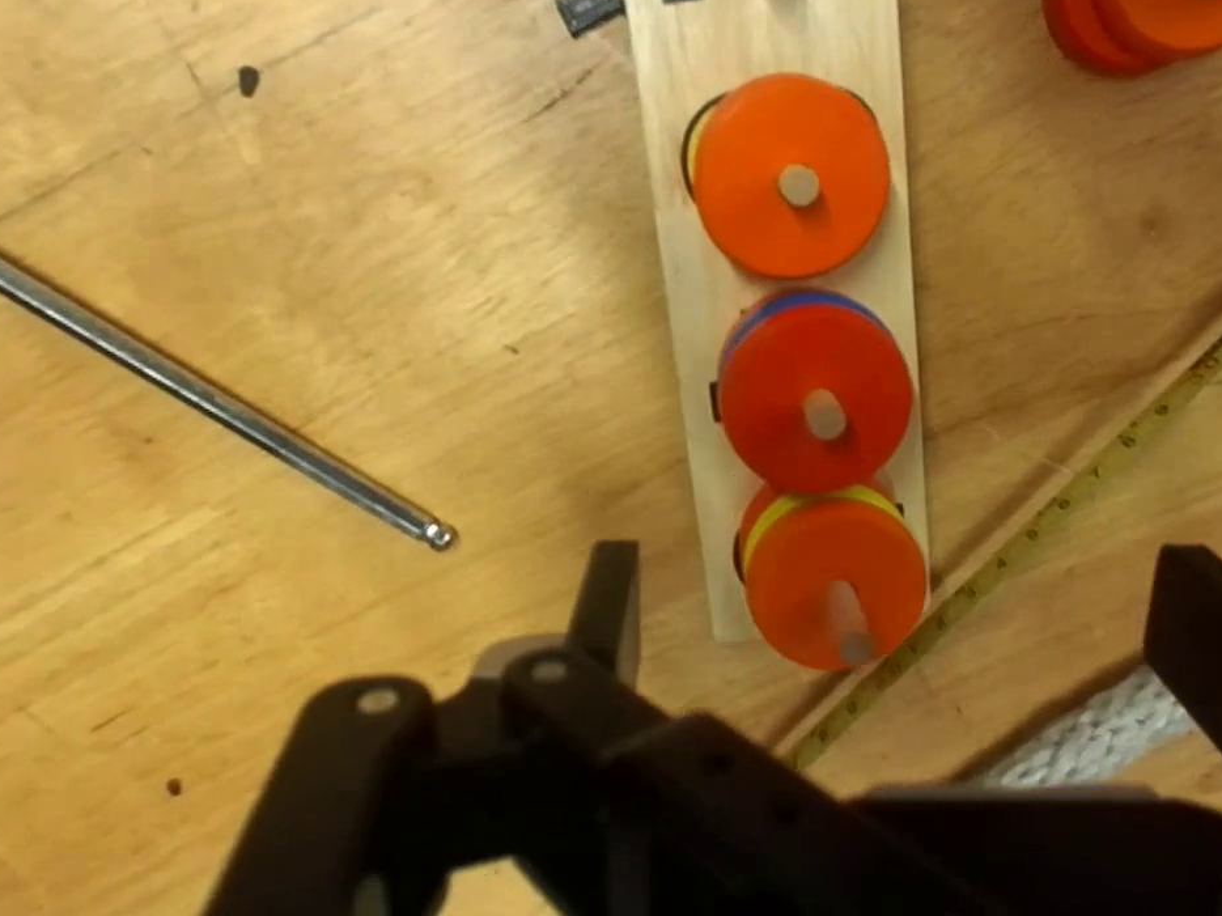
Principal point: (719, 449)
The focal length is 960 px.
Input: Compute the position of the orange disc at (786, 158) relative to the camera in m. Axis convention: x right, y down, z forward.
Output: (0.013, -0.054, 0.177)
